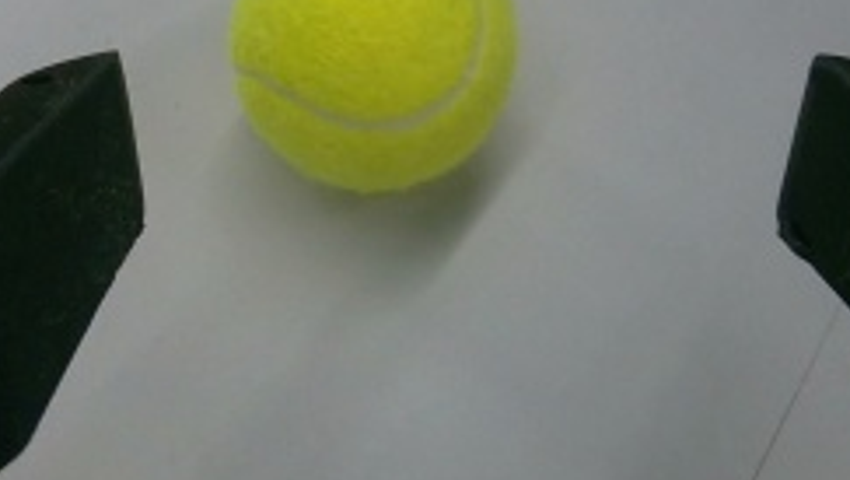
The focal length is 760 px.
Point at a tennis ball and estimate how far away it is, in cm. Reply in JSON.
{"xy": [372, 22], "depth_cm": 14.6}
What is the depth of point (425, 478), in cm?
16.4
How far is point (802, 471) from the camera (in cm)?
17.4
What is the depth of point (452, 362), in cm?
17.7
